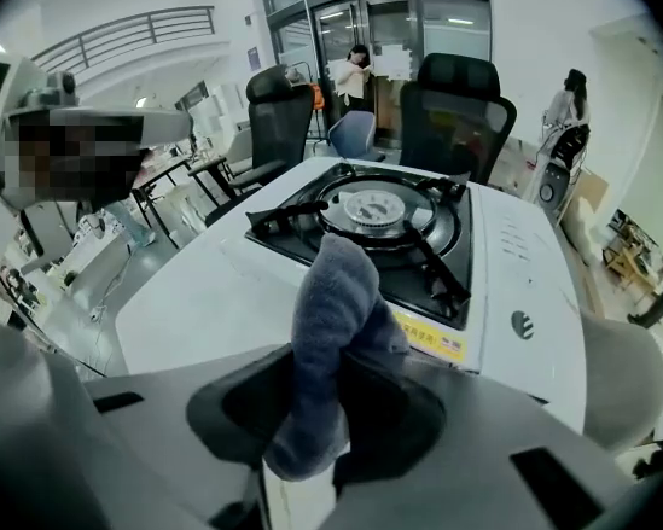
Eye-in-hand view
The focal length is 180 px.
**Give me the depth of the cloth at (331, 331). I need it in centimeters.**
The cloth at (331, 331) sits about 9.1 cm away.

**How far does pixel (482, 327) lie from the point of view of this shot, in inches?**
Its depth is about 4.0 in.

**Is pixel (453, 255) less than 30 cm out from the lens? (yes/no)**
Yes.

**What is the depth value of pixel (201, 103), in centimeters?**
The camera is 286.7 cm from pixel (201, 103).

